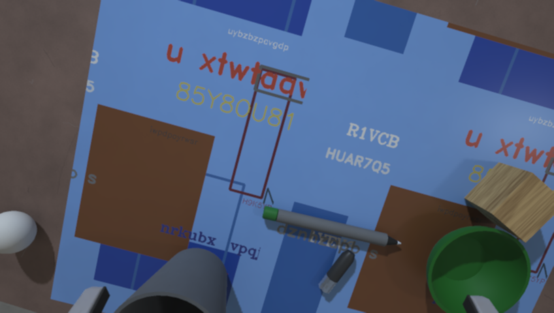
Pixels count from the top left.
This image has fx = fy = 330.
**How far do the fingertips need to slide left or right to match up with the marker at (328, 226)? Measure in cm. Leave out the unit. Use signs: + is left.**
-4.2

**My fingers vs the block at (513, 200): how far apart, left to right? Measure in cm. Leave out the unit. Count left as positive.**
-19.3

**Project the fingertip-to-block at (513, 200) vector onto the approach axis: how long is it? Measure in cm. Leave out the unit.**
15.8

